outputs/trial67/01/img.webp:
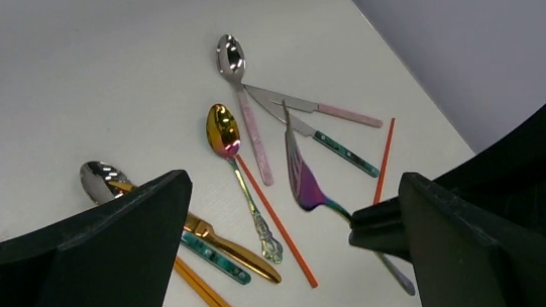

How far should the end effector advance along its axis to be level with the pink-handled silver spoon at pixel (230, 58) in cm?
Approximately 32.7cm.

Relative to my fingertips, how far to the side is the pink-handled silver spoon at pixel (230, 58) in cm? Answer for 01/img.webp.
Left 10.0cm.

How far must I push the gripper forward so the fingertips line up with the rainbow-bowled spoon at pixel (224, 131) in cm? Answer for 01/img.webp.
Approximately 21.9cm.

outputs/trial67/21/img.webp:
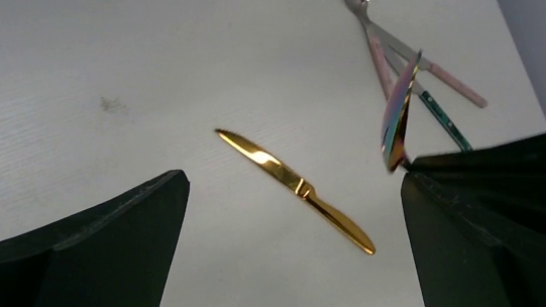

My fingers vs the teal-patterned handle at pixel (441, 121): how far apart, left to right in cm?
Right 18.0cm.

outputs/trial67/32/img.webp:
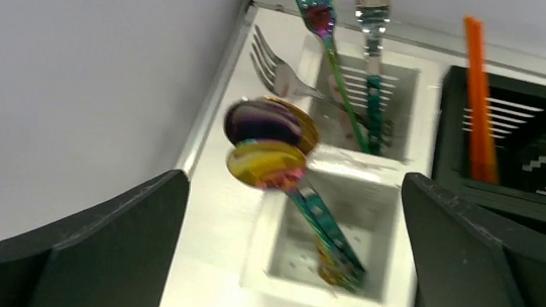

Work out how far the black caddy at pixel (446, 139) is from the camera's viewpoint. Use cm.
Approximately 27.3cm.

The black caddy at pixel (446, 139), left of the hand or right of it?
Right.

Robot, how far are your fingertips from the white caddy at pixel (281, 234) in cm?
Approximately 12.3cm.

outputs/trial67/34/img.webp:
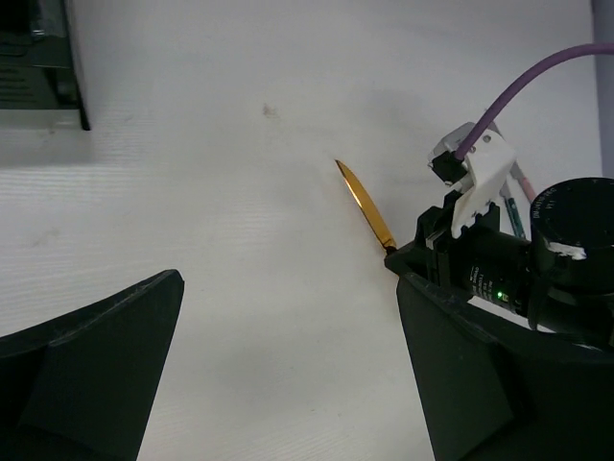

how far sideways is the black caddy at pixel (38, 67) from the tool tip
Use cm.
Left 13.5cm.

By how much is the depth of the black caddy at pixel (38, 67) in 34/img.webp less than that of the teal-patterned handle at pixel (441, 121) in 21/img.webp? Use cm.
32.8cm.

